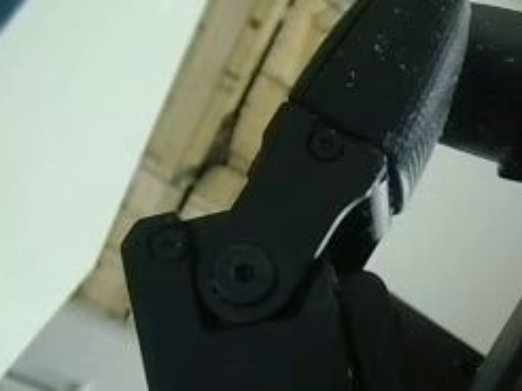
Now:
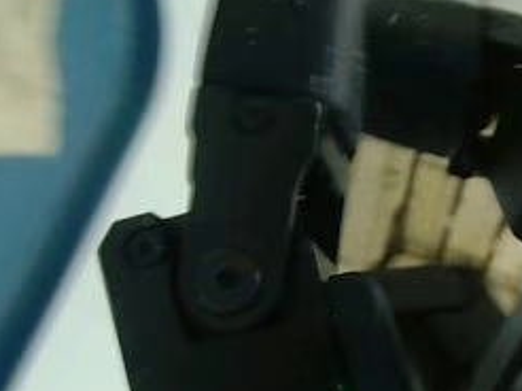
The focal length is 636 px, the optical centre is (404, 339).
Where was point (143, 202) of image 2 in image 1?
[39, 61]
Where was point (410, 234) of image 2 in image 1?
[234, 146]
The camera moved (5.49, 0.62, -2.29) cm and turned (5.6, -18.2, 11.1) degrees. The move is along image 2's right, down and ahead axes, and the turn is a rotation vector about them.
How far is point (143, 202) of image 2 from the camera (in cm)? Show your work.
Match in image 1: (39, 61)
Lens distortion: small
Corrected for the turn = (39, 61) rotated by (-5.6, 18.2, -11.1) degrees = (246, 206)
Disparity in x = 246 - 143 = 103 px
Pixels from centre = 246 - 404 = -158 px
Depth = (focal length * move right - pixels from centre * move ahead) / disparity = (636 * 5.49 - (-158) * (-2.29)) / 103 = (3491.64 - 361.82) / 103 = 3129.82 / 103 = 30.4 cm
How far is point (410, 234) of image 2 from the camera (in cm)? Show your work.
Match in image 1: (234, 146)
Lens distortion: small
Corrected for the turn = (234, 146) rotated by (-5.6, 18.2, -11.1) degrees = (414, 233)
Disparity in x = 414 - 410 = 4 px, too small to triangulate
Depth by eye: about 374.0 cm
